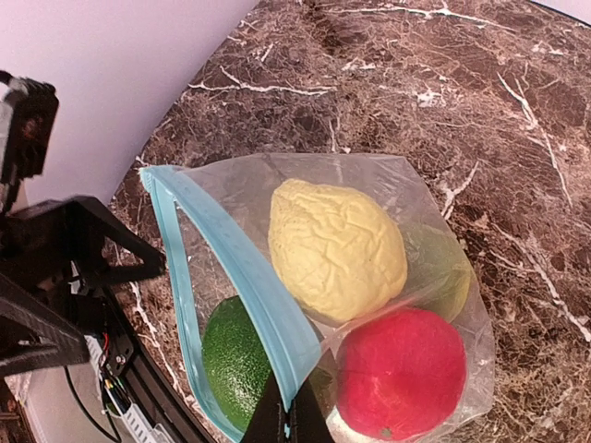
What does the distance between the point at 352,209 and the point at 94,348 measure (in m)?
0.50

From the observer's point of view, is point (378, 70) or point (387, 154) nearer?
point (387, 154)

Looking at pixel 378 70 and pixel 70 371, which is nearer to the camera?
pixel 378 70

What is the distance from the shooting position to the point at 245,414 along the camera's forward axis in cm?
11.2

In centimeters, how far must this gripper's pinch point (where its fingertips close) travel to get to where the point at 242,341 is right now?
3.6

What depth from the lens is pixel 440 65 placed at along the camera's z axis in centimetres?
31.4

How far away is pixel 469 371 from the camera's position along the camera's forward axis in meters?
0.22

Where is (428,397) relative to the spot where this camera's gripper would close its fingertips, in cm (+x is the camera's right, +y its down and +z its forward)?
(6.8, 3.3, 3.3)

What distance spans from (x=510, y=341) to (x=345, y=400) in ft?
0.59

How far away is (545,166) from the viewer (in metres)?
0.23

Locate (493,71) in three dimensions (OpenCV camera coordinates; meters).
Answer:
(0.237, -0.173, 0.281)

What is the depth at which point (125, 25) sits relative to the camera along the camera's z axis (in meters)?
0.42

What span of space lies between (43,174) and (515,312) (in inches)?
26.89

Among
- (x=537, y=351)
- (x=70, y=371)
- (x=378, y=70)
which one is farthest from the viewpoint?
(x=70, y=371)

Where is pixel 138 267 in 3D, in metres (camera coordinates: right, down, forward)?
(-0.096, 0.029, 0.190)

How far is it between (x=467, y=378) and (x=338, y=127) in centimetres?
29.3

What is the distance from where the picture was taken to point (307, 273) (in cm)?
14.6

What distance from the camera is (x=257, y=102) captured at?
421mm

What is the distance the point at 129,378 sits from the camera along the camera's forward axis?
0.38 m

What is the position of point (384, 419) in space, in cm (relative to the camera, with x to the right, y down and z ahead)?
(4.7, 9.4, 12.6)

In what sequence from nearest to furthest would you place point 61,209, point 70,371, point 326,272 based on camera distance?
point 326,272
point 61,209
point 70,371

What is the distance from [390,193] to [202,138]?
11.31 inches

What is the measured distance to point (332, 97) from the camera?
366mm

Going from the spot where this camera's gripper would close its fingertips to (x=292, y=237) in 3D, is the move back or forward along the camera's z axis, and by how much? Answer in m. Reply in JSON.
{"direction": "forward", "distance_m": 0.059}

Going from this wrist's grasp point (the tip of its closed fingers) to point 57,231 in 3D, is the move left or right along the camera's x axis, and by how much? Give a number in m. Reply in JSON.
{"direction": "left", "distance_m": 0.150}

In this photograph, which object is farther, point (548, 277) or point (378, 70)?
point (378, 70)

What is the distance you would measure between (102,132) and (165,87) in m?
0.14
